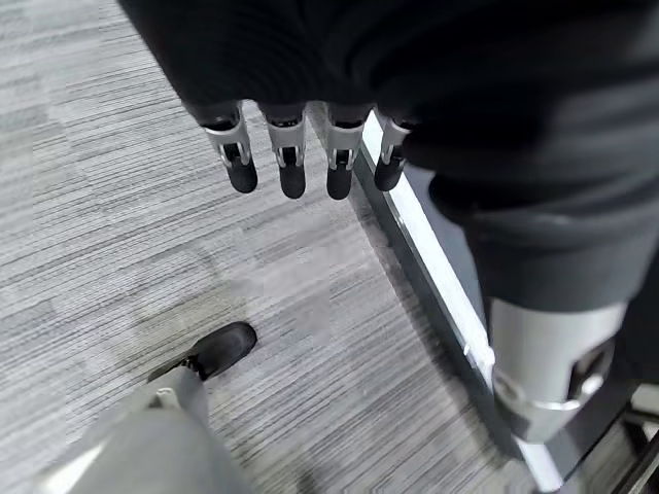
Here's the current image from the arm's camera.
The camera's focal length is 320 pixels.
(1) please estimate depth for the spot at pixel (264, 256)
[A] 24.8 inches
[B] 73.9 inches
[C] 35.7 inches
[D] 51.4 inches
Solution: [A] 24.8 inches
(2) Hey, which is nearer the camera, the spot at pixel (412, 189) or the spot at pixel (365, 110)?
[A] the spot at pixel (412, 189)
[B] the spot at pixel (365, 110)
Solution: [B] the spot at pixel (365, 110)
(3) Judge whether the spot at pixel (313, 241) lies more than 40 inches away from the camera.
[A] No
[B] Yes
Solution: [A] No
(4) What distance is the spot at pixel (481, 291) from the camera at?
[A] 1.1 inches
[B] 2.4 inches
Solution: [B] 2.4 inches
